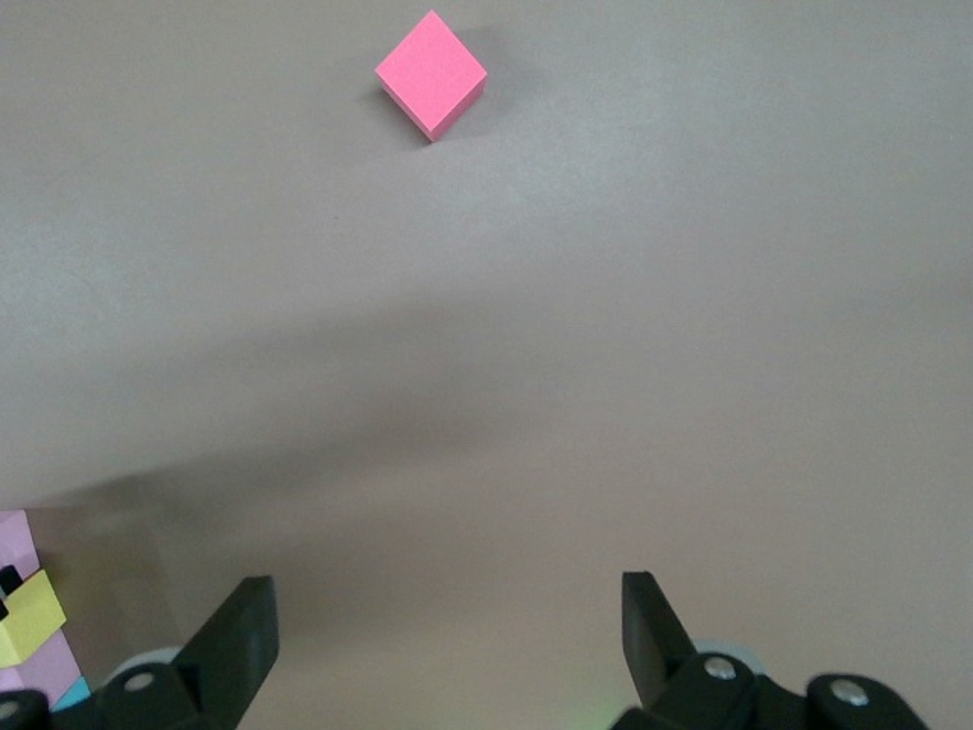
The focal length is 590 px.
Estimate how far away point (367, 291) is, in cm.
52.0
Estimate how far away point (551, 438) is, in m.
0.56
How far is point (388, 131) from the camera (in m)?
0.49
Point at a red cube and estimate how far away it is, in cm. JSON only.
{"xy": [434, 73], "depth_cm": 42.6}
